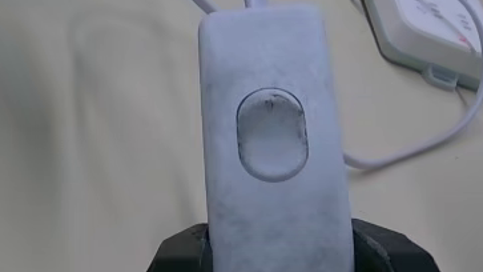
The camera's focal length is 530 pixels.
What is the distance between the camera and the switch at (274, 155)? 8.9 cm
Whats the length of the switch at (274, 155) 1.6 cm
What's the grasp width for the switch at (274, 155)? 1.2 cm
